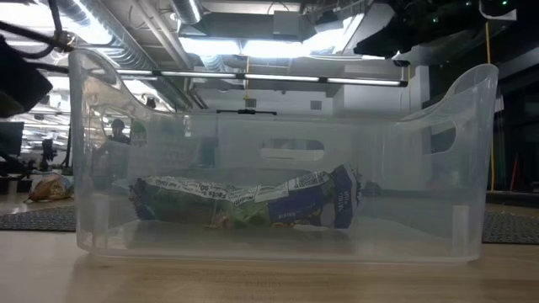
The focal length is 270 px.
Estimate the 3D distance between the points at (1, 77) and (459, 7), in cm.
62.4
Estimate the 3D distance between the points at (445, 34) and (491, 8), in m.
0.074
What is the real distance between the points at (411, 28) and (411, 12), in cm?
4.4
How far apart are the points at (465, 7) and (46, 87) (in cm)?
61.1
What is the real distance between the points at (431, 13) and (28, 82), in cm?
57.8
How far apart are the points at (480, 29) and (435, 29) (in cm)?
7.3
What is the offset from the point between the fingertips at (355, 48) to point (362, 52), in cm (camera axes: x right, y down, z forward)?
1.8, 0.2, 1.6
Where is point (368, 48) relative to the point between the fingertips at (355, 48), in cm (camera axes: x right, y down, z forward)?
1.5, 1.0, -2.7
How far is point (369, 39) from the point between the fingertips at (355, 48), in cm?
3.4
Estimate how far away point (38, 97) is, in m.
0.221
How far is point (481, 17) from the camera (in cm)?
47.6
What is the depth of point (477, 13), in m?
0.475
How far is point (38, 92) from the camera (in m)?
0.219
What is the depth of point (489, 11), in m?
0.482
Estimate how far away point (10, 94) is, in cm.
20.3
